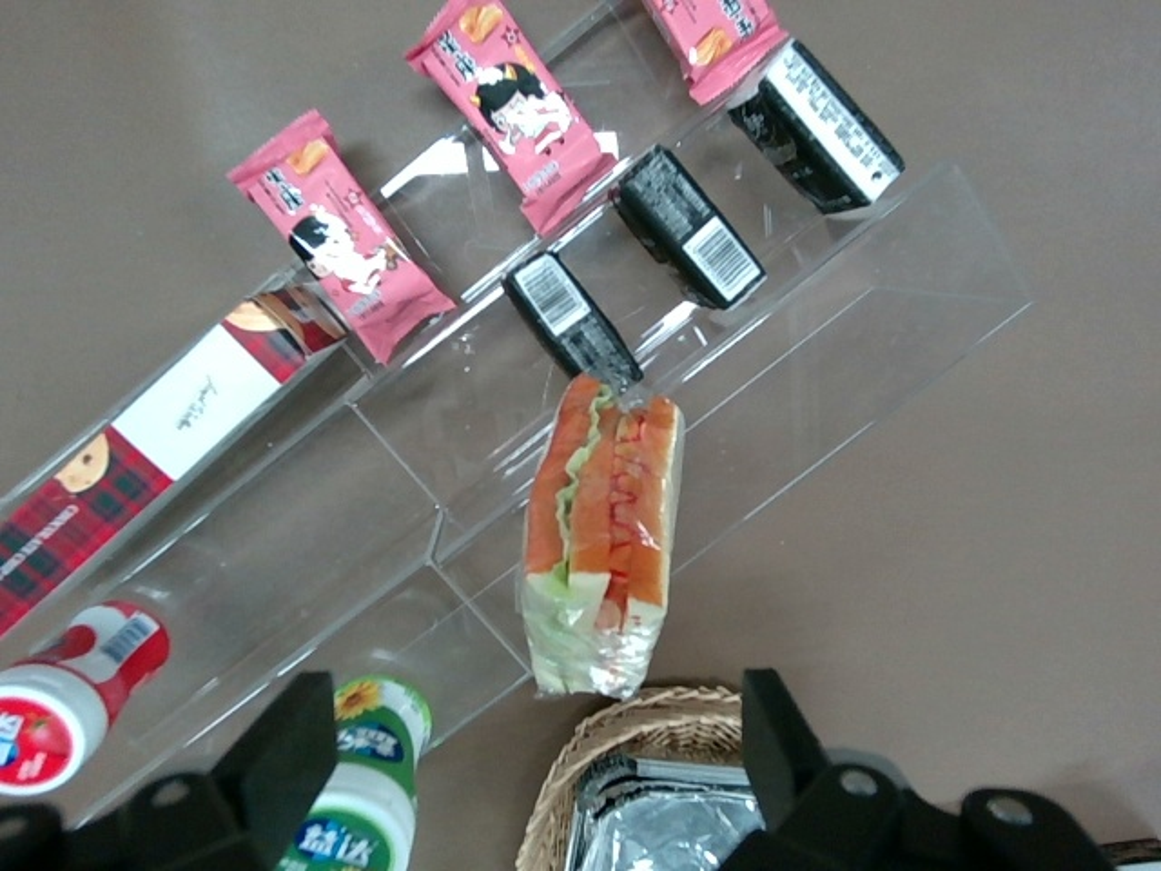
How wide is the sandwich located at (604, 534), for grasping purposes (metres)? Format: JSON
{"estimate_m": 0.048}
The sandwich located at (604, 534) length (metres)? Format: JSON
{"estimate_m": 0.129}
